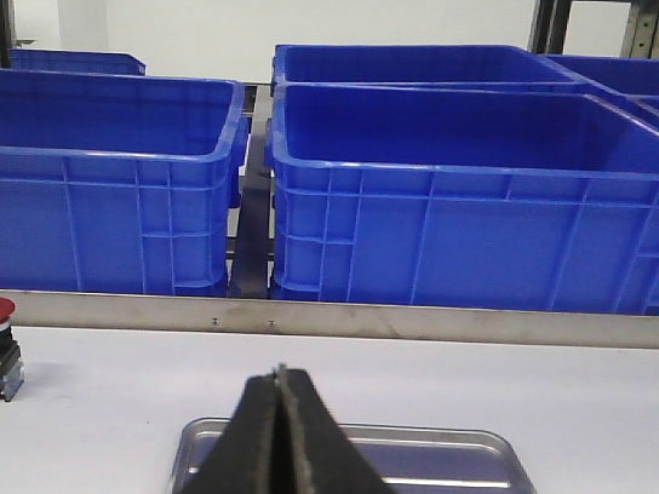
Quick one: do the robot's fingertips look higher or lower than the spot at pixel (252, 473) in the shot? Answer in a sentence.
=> In the shot, the robot's fingertips appear higher than the spot at pixel (252, 473).
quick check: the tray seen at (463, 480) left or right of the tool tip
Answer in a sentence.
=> With the gripper as reference, the tray seen at (463, 480) sits to the right.
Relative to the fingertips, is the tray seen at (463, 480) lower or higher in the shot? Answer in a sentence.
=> In the shot, the tray seen at (463, 480) appears lower than the fingertips.
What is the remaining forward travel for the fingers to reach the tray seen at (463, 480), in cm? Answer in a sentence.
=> The forward offset of the tray seen at (463, 480) from the gripper's fingertips along the tool axis is 22.4 centimetres.
